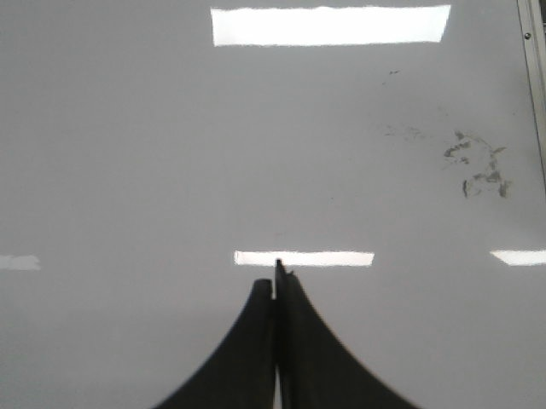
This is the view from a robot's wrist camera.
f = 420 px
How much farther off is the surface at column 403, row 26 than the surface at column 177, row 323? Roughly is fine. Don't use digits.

six centimetres

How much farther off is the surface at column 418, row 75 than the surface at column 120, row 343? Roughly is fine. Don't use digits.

five centimetres

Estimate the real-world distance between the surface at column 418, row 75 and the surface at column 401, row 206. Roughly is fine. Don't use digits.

twelve centimetres

